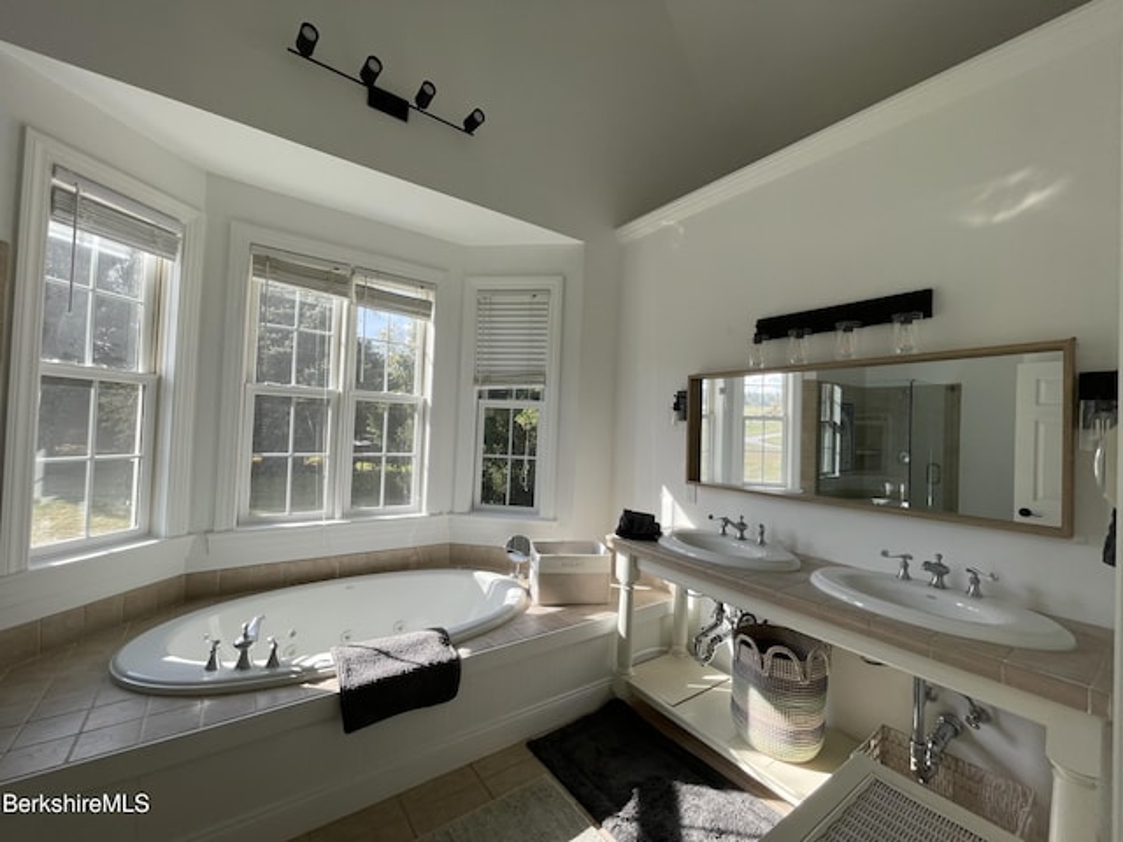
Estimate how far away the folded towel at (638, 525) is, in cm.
227.0
